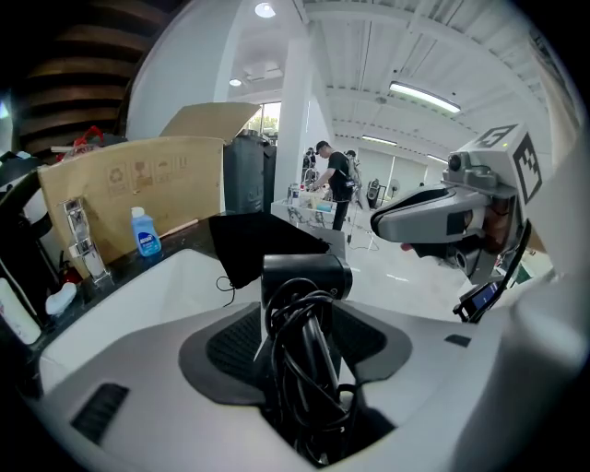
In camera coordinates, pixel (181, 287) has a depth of 21 cm.
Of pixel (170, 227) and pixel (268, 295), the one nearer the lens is pixel (268, 295).
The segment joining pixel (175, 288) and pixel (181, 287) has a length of 1 cm.
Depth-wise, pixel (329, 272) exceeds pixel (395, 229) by 6 cm.
